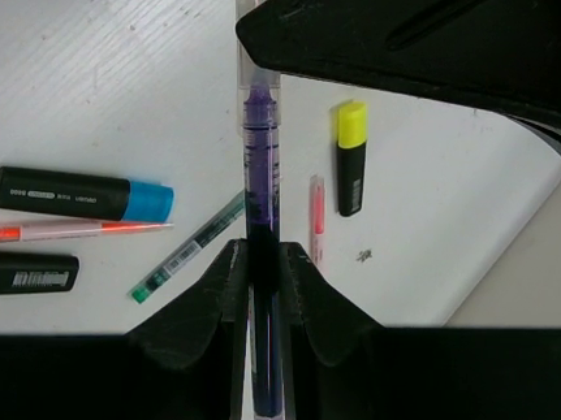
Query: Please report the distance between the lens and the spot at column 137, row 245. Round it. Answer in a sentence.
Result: It's 35 cm away.
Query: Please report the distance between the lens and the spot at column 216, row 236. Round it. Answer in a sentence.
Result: It's 38 cm away.
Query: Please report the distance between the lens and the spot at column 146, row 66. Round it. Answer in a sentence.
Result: It's 30 cm away.
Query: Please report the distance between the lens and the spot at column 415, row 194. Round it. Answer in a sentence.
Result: It's 54 cm away.
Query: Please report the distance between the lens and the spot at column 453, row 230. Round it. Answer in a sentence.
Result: It's 62 cm away.
